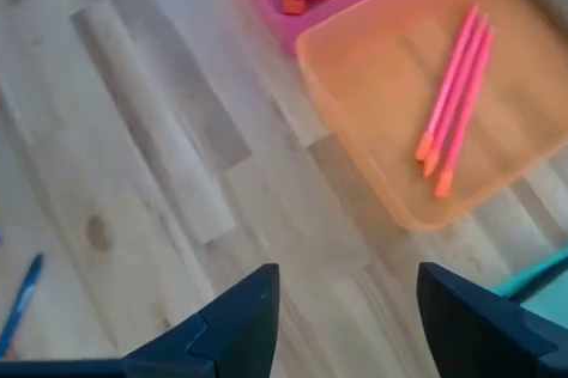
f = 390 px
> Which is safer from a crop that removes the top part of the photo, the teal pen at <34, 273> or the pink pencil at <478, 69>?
The teal pen
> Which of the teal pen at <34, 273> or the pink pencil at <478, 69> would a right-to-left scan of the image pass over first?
The pink pencil
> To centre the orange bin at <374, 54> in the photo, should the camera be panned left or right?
Right
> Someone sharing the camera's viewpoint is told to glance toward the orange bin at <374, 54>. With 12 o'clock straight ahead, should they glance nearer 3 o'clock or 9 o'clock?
3 o'clock
